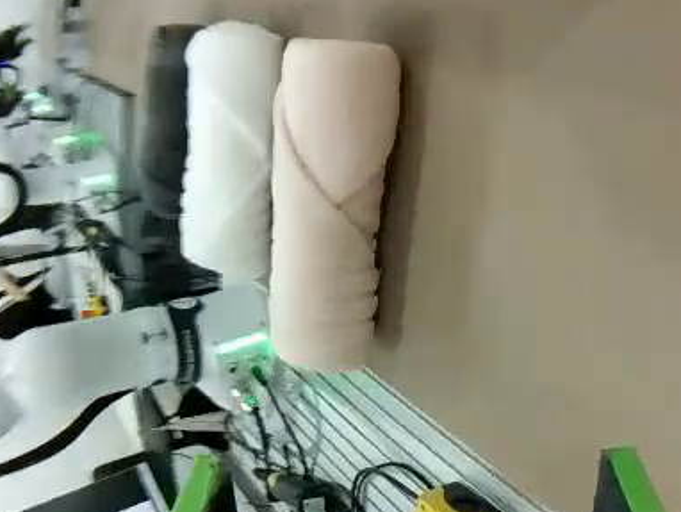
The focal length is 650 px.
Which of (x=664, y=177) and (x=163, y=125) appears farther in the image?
(x=163, y=125)

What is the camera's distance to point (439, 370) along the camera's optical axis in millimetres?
407

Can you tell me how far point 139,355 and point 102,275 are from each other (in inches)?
53.82

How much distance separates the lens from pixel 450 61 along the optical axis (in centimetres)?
36.5

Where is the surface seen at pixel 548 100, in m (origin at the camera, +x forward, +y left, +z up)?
(0.306, -0.102, 0.079)

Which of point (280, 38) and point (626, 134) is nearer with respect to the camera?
point (626, 134)

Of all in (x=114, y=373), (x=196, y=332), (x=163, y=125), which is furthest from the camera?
(x=196, y=332)

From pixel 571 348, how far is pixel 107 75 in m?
2.005

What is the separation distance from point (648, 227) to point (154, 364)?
0.752 meters

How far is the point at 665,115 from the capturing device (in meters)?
0.250

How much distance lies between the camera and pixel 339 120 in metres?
0.376

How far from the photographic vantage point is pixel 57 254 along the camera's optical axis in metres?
2.591

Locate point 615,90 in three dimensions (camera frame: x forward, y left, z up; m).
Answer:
(0.271, -0.124, 0.078)

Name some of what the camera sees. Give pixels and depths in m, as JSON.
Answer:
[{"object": "peach towel", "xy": [334, 198], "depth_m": 0.388}]

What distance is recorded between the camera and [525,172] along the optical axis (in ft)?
1.070

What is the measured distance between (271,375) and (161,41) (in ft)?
1.728

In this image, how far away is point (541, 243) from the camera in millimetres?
321

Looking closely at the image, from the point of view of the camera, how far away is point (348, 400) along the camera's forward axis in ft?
2.630
